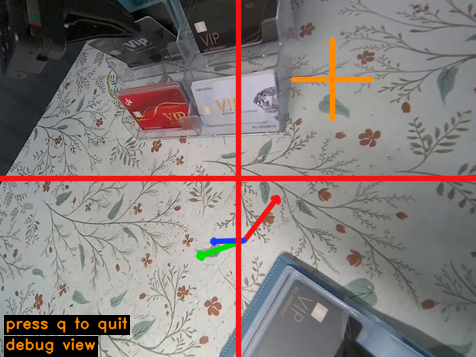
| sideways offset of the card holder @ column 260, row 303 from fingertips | 4.1 cm right |
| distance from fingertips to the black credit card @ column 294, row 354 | 13.0 cm |
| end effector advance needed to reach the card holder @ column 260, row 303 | 10.2 cm |
